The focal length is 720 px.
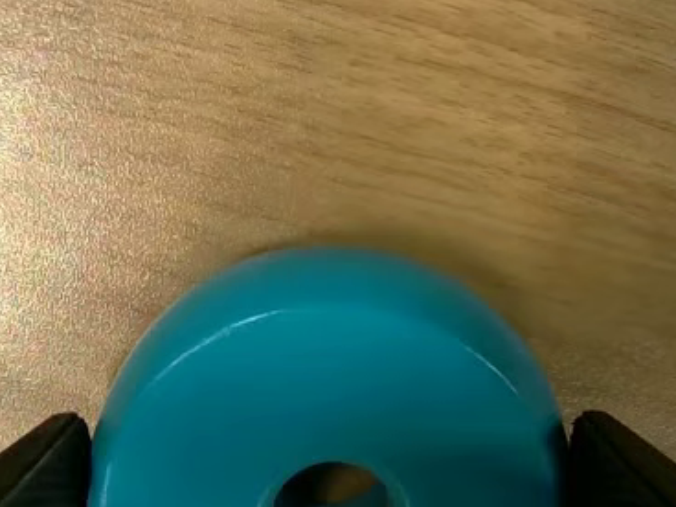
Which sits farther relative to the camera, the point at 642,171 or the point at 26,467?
the point at 642,171

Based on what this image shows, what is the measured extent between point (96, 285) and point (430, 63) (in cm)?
5.5

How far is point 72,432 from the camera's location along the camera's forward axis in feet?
0.29

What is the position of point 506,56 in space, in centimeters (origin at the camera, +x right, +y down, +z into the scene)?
(2.3, -2.7, 9.4)

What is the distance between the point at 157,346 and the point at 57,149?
1.22 inches

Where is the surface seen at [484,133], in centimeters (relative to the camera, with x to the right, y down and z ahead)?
(2.0, -1.6, 9.6)

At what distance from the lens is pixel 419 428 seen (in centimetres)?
8.5

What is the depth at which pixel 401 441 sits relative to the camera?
0.09 m

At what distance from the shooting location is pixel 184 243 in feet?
0.32

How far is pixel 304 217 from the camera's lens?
98 mm

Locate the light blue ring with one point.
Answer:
[197,485]

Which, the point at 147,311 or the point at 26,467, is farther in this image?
the point at 147,311

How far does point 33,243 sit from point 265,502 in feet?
0.15

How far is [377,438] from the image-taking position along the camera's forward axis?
85 millimetres

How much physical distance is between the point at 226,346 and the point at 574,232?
5.1 cm

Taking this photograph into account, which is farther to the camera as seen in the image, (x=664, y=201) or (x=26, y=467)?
(x=664, y=201)

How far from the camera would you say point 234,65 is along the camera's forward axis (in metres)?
0.09

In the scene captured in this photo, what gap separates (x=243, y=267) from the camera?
92mm
